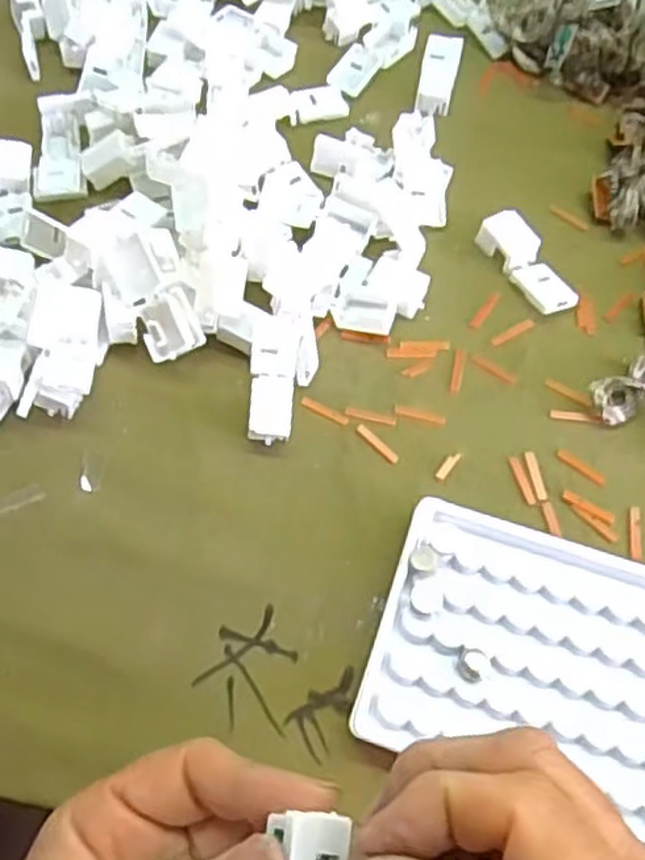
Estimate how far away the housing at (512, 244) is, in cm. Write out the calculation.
Edges: (488, 215), (531, 264)
True size ≈ 3.0 cm
Size in pixels = sqrt((531 - 488)^2 + (264 - 215)^2) = 65 px
Focal length ≈ 840 px
Depth = focal length * true size / size in pixels = 840 * 3.0 / 65 = 38.8 cm
